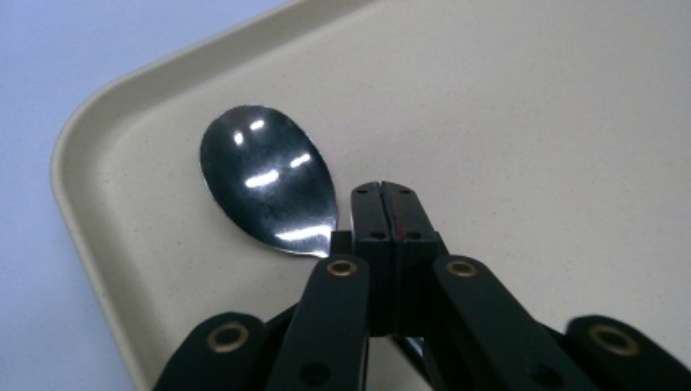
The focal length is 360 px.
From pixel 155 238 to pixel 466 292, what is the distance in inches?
3.89

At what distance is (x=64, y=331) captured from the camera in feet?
0.344

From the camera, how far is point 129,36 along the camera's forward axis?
15.4 centimetres

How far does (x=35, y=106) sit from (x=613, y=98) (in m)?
0.234

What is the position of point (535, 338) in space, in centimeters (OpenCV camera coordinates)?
(2.9, 2.2, 5.3)

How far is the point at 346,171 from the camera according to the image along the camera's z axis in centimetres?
12.8

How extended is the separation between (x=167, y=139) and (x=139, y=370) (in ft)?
0.256

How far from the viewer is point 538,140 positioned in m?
0.136

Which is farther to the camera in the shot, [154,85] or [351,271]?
[154,85]

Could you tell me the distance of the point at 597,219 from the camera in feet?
0.408

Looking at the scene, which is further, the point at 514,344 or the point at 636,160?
the point at 636,160

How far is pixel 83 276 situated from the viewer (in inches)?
4.40

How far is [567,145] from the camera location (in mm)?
136

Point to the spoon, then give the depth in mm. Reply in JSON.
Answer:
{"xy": [269, 184], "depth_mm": 111}

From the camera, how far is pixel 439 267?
0.238ft

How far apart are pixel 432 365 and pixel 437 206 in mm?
60

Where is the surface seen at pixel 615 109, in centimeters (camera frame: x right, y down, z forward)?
(11.0, -3.5, 14.3)

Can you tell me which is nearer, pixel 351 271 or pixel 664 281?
pixel 351 271
